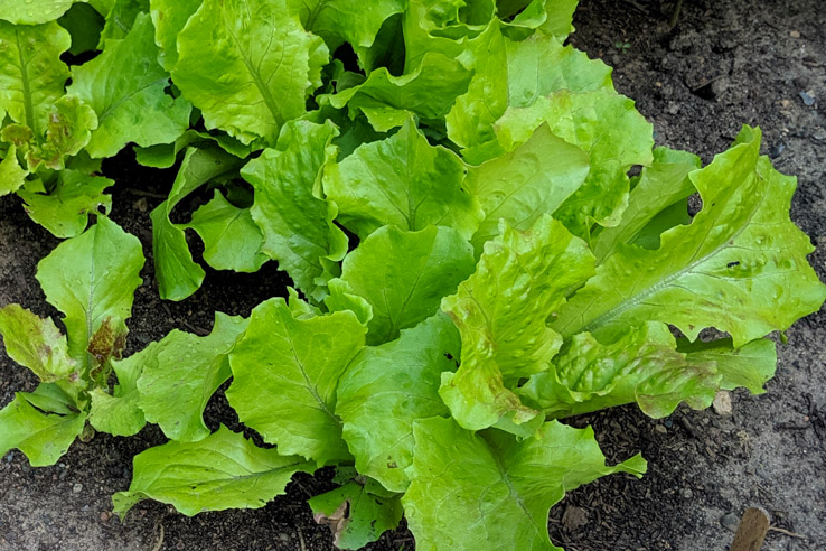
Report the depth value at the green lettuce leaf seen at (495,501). Approximately 828 mm.
